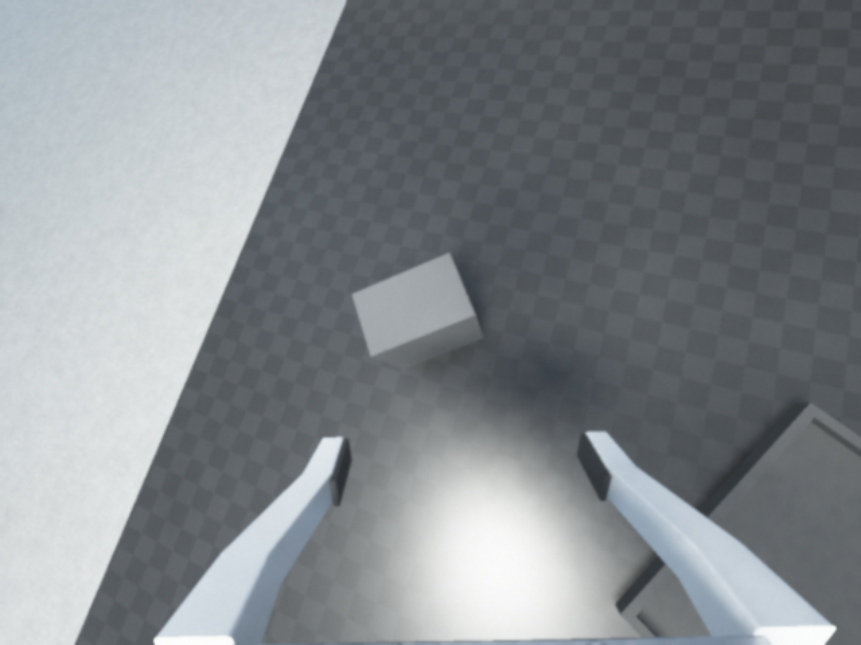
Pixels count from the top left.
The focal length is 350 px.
- Compute the depth of point 662,285 in camera coordinates. In centimetres, please.
- Approx. 25.4 centimetres.
- find the forward offset of the box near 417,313 from the fingertips along the gripper's axis
In centimetres, please.
- Approx. 10.1 centimetres.
- You're looking through the wrist camera. How would you move to aim straight at the box (centimetres)?
- 1.9 centimetres left; 1.0 centimetres up.
- For alignment with the tray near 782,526, how should the TCP move sideways and vertically in the tool frame (centimetres)?
- 19.8 centimetres right; 10.4 centimetres down.
- How much lateral travel brings the tool tip in line with point 525,520 (centimetres)?
- 5.3 centimetres right.
- What lateral offset do the fingertips have to make up to be aligned with point 376,538 (centimetres)?
- 5.2 centimetres left.
- Which way is point 662,285 from the fingertips, left or right, and how far (centimetres)?
- 15.9 centimetres right.
